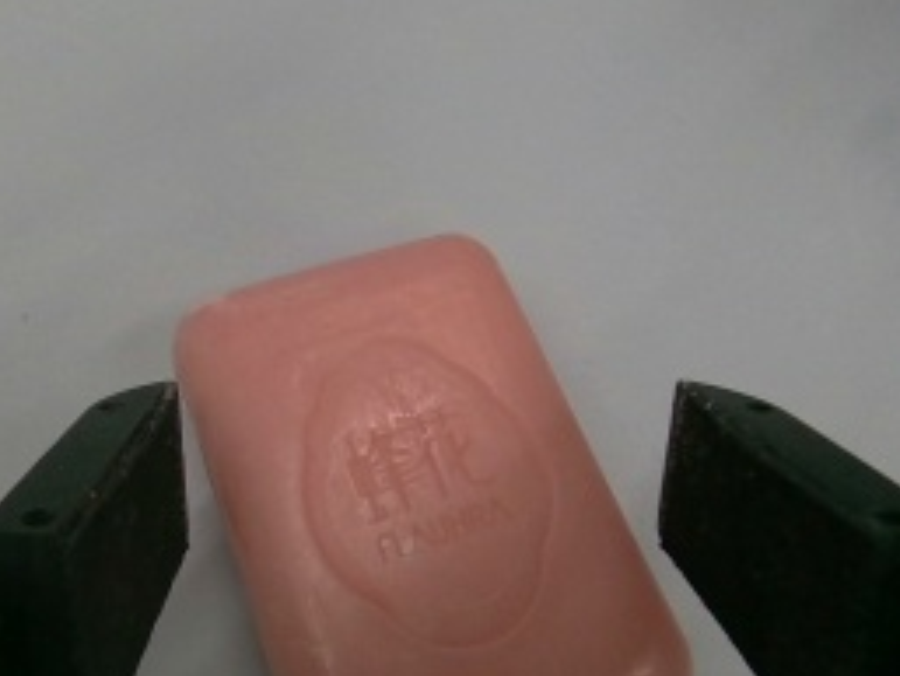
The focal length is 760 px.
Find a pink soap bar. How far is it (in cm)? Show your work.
Position in the image: (474, 646)
Edges: (246, 582), (597, 471)
Apparent size = √((597 − 246)² + (582 − 471)²) = 368 px
Physical size ≈ 5.0 cm
Depth = focal length × physical size ÷ apparent size = 760 × 5.0 ÷ 368 = 10.3 cm
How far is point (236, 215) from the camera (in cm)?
14.9
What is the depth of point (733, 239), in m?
0.155
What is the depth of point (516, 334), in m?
0.112
